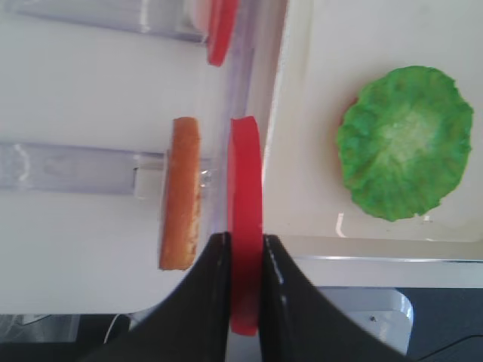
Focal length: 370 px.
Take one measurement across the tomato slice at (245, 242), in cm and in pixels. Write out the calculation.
Actual size ~ 6.5 cm
Edges: (244, 117), (246, 335)
Size in pixels = sqrt((246 - 244)**2 + (335 - 117)**2) = 218 px
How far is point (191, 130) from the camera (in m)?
0.204
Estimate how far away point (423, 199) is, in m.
0.307
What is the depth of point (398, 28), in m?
0.300
